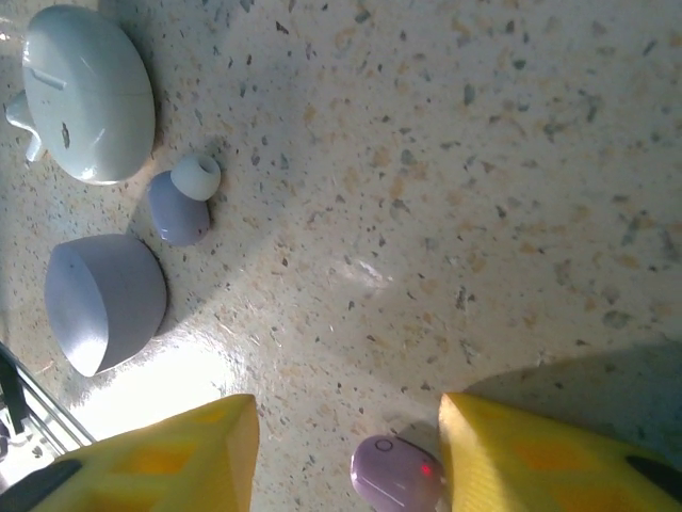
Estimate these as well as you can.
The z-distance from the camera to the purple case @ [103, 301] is 13.0cm.
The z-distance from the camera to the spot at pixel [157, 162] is 13.1cm.
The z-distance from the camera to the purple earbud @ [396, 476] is 9.2cm.
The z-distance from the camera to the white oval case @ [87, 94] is 10.9cm.
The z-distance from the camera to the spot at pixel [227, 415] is 7.8cm.
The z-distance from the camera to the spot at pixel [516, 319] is 7.7cm.
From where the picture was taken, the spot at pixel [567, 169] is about 6.5cm away.
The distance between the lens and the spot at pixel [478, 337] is 8.2cm.
